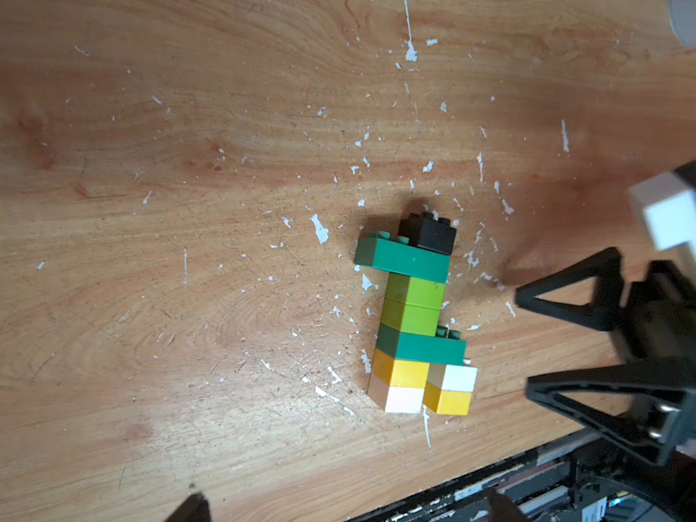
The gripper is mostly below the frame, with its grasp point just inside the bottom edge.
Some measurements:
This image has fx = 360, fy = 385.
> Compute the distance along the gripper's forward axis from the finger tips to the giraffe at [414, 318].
About 17.4 centimetres
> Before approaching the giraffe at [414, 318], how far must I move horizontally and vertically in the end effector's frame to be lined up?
Right 5.3 centimetres, then down 4.0 centimetres
